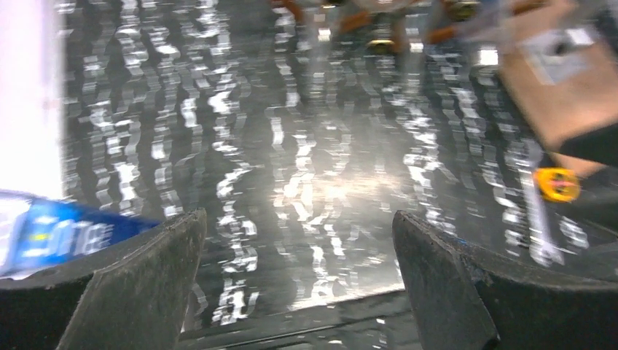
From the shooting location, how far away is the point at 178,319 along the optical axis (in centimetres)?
12.0

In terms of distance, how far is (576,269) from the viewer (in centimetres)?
52.7

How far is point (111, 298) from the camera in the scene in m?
0.077

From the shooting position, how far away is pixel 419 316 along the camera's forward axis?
4.65 inches

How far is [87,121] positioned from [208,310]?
0.366 meters

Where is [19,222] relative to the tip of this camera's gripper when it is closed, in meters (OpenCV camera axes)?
(-0.205, 0.014, 0.078)

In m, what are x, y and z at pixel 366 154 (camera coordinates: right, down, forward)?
(0.109, -0.040, 0.542)

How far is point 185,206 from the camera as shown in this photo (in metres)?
0.498

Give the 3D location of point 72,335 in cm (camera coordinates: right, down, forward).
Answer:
(-4.8, 3.3, 6.5)

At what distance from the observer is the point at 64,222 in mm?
269

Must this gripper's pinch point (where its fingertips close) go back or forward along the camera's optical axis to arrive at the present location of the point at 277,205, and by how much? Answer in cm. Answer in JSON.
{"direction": "forward", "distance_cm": 36.2}

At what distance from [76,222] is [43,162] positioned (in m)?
0.302

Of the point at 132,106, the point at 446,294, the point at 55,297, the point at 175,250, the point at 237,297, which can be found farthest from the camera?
the point at 132,106

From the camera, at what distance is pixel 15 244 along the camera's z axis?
22.3cm

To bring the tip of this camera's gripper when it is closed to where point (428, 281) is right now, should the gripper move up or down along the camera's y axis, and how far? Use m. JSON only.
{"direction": "down", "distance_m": 0.018}

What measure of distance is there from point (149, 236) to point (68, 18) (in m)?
0.650

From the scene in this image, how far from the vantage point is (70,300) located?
0.064m

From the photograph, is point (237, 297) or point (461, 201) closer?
point (237, 297)

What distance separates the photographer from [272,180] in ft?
1.705

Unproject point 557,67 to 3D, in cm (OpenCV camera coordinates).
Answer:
(48.4, -21.1, 59.3)

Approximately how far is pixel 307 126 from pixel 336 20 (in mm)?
172

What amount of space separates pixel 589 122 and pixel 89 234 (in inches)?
31.73

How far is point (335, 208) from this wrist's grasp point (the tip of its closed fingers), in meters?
0.375

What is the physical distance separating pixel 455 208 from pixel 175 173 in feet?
1.548

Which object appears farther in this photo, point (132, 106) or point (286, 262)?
point (132, 106)

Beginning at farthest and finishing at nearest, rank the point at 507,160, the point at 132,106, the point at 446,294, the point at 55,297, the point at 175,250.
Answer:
the point at 507,160 → the point at 132,106 → the point at 175,250 → the point at 446,294 → the point at 55,297
